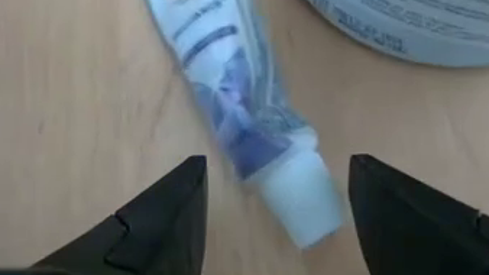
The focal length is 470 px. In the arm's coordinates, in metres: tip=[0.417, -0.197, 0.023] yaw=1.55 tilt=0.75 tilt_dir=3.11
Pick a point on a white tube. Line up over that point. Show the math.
White tube: at (233, 83)
Going straight down, the gripper lands at: (275, 179)
Error right in the picture ≈ -0.010 m
Error up in the picture ≈ 0.022 m
Picture right, in the arm's axes = (cos(yaw), sin(yaw)) = (cos(1.55), sin(1.55)) = (0.021, 1.000)
Picture up, in the arm's axes = (-sin(yaw), cos(yaw)) = (-1.000, 0.021)
Move = error right * picture right + error up * picture up = -0.010 * (0.021, 1.000) + 0.022 * (-1.000, 0.021) = (-0.022, -0.010) m
Goal = tip + move = (0.417, -0.197) + (-0.022, -0.010) = (0.395, -0.207) m
Distance to move = sqrt((-0.022)^2 + (-0.010)^2) = 0.024 m
Lined up before moving (within 0.02 m)? 0.024 >= 0.02, so no
